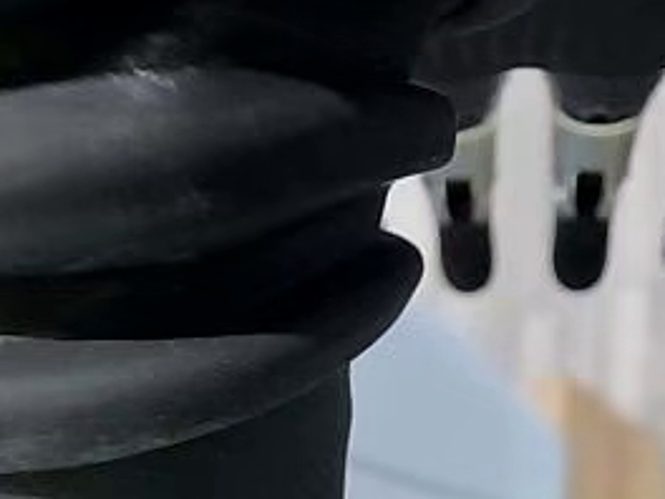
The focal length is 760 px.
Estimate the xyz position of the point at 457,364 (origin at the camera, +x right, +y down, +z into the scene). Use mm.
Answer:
(61, 57, 370)

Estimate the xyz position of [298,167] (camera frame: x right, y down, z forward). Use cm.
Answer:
(-0.2, -0.5, 5.3)

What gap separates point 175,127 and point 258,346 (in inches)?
0.63

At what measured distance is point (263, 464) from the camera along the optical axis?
0.06 m

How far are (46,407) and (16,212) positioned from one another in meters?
0.01

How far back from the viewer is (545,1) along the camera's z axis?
7.9 cm

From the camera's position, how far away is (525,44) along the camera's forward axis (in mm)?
88

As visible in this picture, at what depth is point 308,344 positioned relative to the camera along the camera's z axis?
58mm

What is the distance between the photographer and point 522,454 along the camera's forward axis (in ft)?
1.33

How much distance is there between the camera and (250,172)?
0.165 ft

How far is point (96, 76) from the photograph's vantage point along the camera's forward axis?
0.05 metres

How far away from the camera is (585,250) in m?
0.17

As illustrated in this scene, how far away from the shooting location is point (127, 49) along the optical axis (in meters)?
0.05

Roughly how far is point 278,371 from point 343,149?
16mm

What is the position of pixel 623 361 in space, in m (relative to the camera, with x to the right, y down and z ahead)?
(0.262, 0.100, 0.655)
